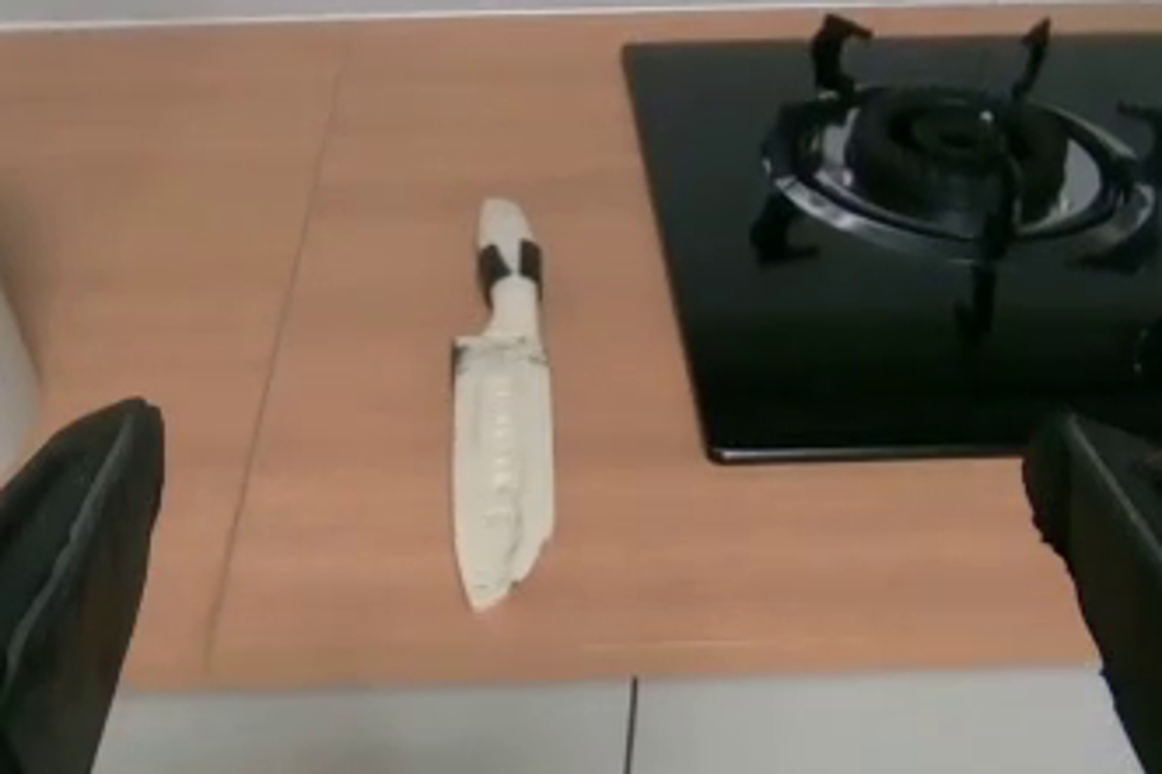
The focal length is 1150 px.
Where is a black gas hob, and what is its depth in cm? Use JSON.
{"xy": [1002, 229], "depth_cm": 58.7}
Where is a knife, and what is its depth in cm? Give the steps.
Pixel: (505, 422)
Edge pixels: (456, 404), (547, 404)
Size in the image = 547 - 456 = 91 px
Real size ≈ 3.8 cm
Depth = focal length × real size / size in the image = 1150 × 3.8 / 91 = 48.0 cm
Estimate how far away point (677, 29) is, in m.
0.802
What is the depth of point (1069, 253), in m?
0.582
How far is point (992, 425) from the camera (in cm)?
48.7
